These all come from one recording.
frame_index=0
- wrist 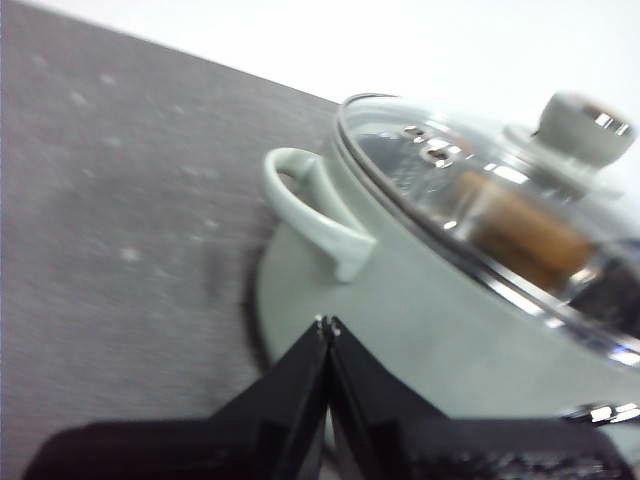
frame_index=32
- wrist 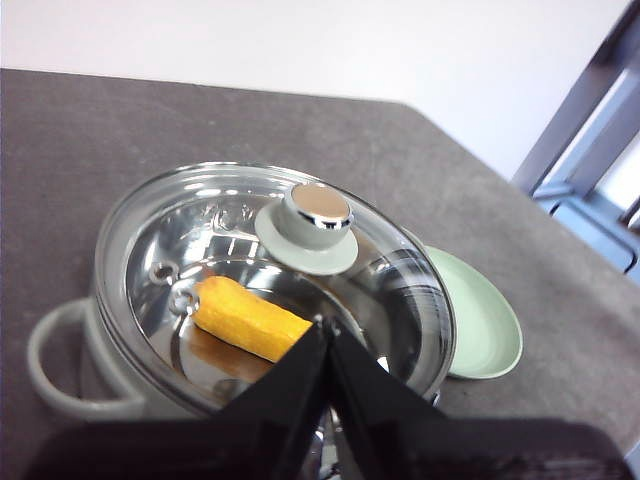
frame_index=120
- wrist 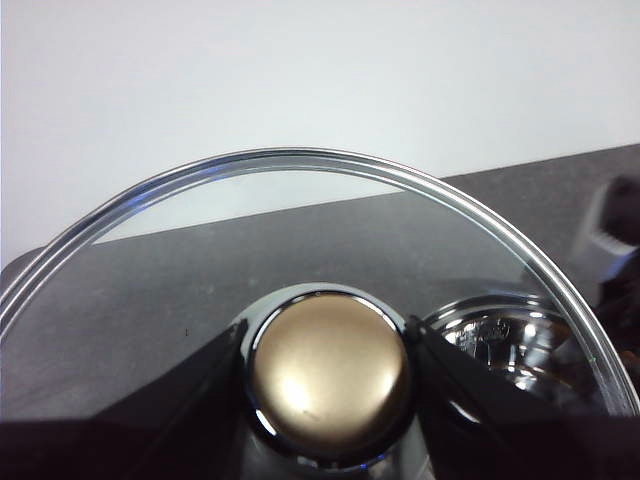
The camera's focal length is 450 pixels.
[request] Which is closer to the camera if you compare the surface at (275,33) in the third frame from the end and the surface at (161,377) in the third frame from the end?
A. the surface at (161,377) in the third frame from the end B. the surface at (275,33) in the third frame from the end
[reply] A
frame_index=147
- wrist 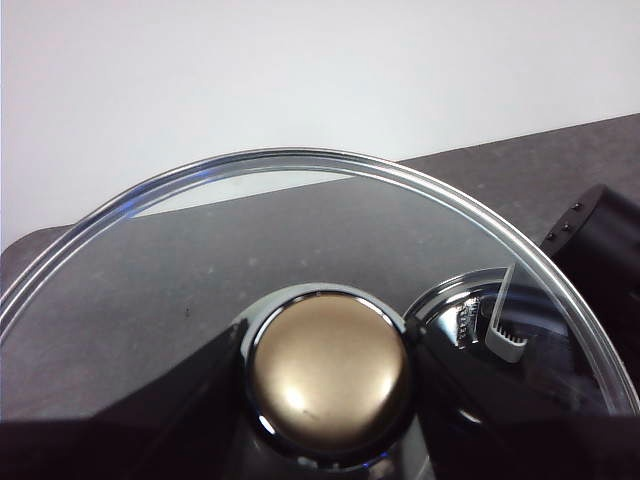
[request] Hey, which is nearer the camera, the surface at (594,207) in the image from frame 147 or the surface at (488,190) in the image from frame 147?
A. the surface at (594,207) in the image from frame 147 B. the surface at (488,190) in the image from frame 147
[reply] A
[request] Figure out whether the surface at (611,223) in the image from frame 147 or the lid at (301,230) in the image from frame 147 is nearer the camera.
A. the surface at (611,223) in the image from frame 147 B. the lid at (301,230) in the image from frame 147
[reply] A
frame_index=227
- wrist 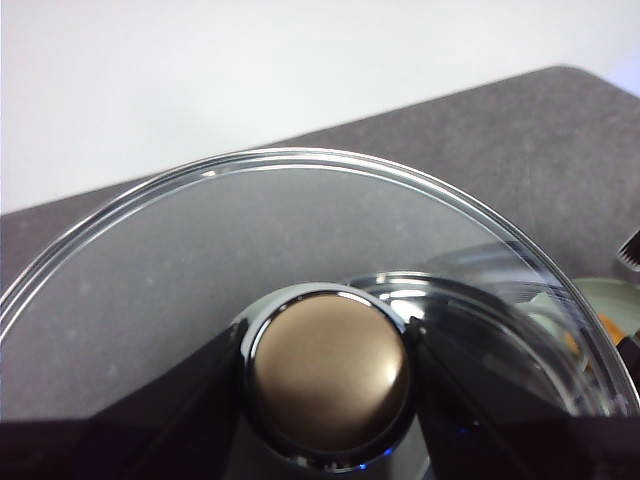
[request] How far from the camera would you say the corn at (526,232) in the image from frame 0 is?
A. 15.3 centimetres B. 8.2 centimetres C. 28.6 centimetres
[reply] C
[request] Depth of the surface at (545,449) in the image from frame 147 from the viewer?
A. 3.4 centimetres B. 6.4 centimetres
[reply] B
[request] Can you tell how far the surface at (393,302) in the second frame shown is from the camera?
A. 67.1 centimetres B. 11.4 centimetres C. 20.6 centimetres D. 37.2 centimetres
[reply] D
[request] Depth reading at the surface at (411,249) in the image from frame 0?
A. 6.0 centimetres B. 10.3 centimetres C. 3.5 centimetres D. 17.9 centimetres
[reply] D
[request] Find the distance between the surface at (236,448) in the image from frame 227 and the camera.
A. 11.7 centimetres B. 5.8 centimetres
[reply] A
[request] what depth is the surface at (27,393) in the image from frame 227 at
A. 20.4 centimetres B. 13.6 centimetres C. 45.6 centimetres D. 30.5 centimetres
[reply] C
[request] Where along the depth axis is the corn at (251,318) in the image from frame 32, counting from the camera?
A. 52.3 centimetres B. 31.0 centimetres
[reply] B
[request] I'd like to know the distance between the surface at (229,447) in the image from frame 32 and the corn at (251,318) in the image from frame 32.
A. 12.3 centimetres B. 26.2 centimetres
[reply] B
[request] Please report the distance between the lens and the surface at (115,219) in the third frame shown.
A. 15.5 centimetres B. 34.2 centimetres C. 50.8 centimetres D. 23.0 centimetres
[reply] A
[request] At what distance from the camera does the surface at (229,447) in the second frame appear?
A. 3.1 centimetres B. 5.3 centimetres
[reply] B
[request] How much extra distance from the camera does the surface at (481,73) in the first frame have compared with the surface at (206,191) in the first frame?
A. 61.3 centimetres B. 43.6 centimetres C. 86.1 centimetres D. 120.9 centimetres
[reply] B
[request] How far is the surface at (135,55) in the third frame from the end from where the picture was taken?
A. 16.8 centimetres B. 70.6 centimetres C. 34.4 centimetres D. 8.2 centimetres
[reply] B
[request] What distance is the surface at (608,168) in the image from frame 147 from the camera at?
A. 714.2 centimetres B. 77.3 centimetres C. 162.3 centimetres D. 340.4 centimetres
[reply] B
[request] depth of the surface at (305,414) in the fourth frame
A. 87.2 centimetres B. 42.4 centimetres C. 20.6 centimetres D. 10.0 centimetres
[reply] D
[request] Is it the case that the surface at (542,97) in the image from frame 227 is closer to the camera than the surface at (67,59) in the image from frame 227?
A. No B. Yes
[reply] A
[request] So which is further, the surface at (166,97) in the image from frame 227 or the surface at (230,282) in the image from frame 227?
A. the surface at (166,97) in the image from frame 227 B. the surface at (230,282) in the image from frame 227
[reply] A
